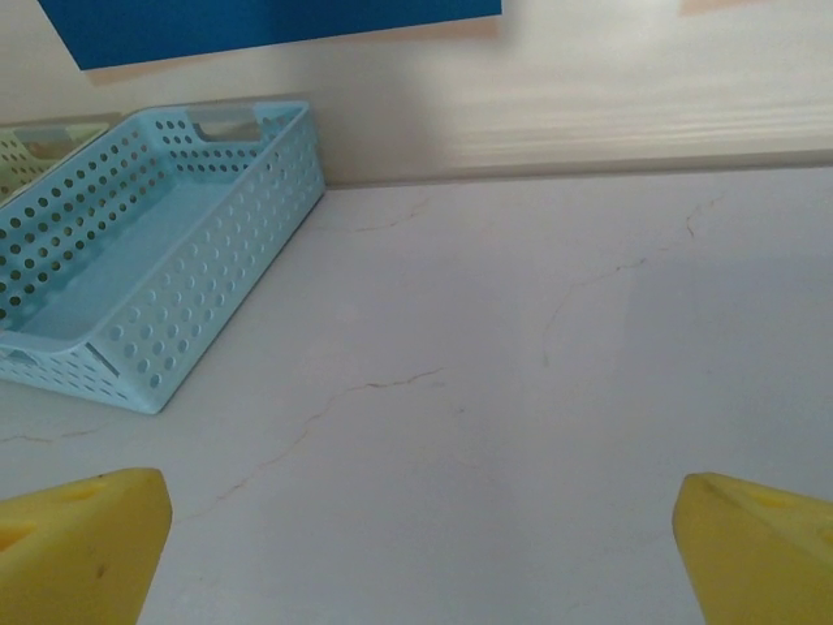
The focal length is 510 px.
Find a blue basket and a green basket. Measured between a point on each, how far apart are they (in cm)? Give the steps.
Blue basket: at (134, 248), depth ≈ 48.2 cm
Green basket: at (33, 149), depth ≈ 52.8 cm
Difference in the image plane ≈ 17.1 cm
Depth difference = 52.8 − 48.2 = 4.6 cm
Total distance = √(difference in the image plane² + depth difference²) = √(17.1² + 4.6²) = 17.7 cm
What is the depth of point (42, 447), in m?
0.334
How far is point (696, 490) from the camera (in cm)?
8.8
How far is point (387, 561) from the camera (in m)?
0.245
